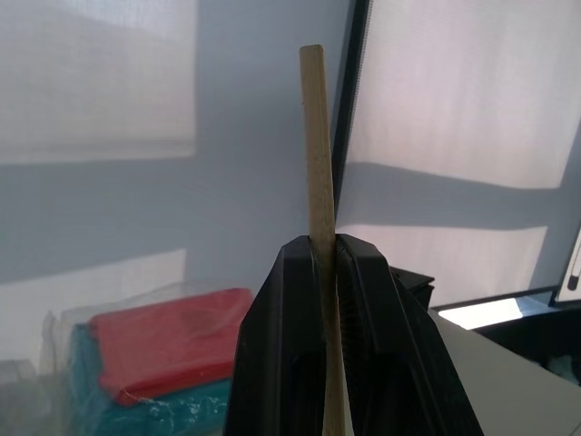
Depth estimate for the surface at [415, 276], please.
1) 311 millimeters
2) 668 millimeters
3) 145 millimeters
2
What's the camera depth reading for the surface at [62, 400]?
1) 260 millimeters
2) 365 millimeters
2
Of the two, the surface at [147, 317] and the surface at [135, 89], which is closest to the camera?
1) the surface at [147, 317]
2) the surface at [135, 89]
1
I need to know: is the surface at [423, 345] over 30 millimeters from the camera?
1) Yes
2) No
1
Which one's nearer, the surface at [112, 105] or the surface at [106, 383]?
1) the surface at [112, 105]
2) the surface at [106, 383]
2
